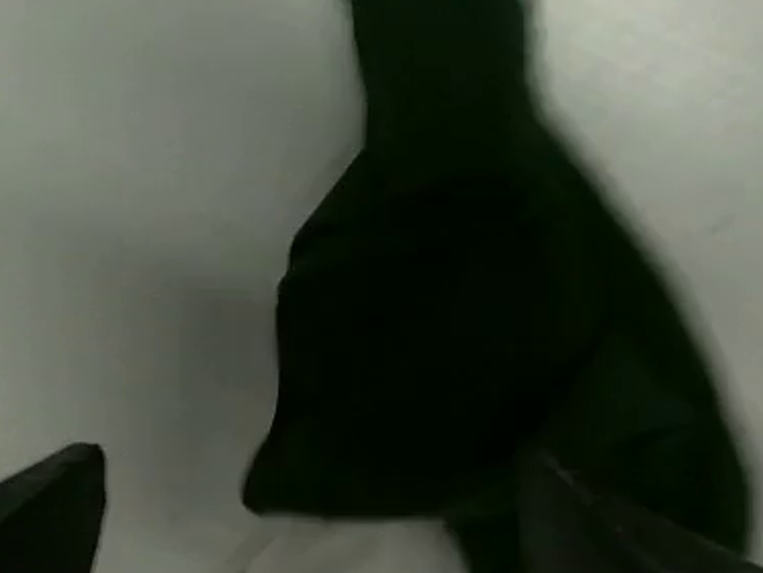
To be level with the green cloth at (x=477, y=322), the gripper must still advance 6.5 cm.
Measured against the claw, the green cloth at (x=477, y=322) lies right.
